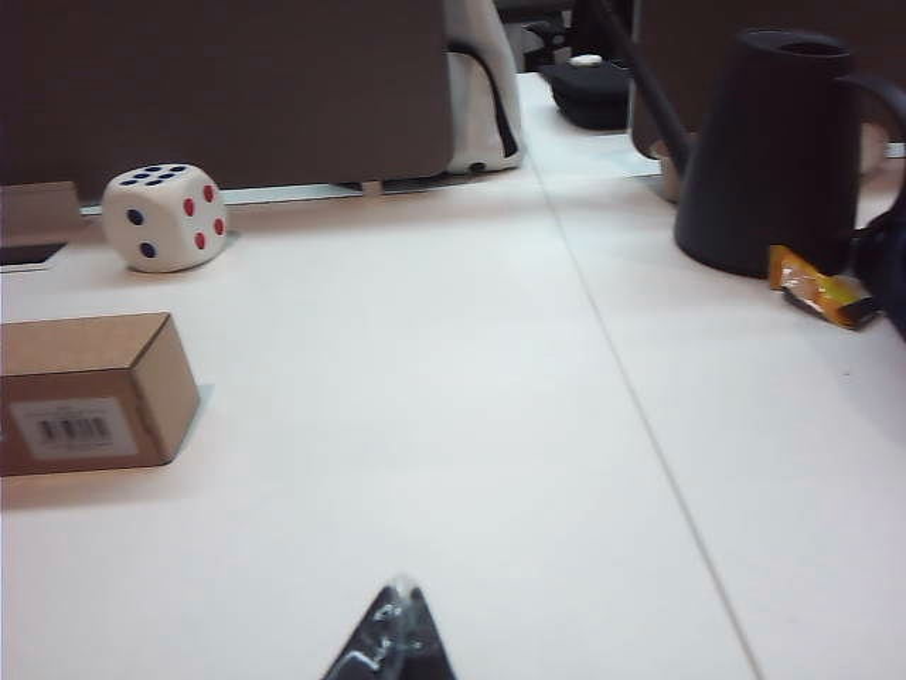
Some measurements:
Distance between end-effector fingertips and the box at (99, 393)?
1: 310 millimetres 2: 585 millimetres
1
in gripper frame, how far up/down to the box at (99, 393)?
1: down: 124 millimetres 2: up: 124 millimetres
1
